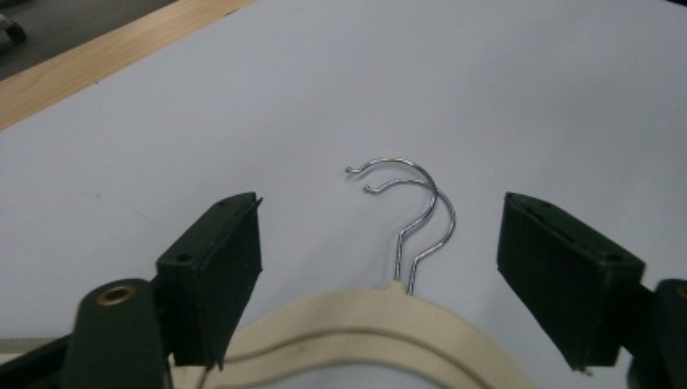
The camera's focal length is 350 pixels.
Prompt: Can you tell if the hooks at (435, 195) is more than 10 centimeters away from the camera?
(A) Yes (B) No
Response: (A)

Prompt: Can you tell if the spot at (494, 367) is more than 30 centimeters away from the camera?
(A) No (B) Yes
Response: (A)

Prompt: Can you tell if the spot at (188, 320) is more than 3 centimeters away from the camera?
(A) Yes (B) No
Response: (A)

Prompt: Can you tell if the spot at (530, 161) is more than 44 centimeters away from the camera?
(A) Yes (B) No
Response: (B)

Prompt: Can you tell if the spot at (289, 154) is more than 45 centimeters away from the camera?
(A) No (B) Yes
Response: (A)

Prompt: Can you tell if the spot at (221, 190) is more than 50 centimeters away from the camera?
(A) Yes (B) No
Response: (B)

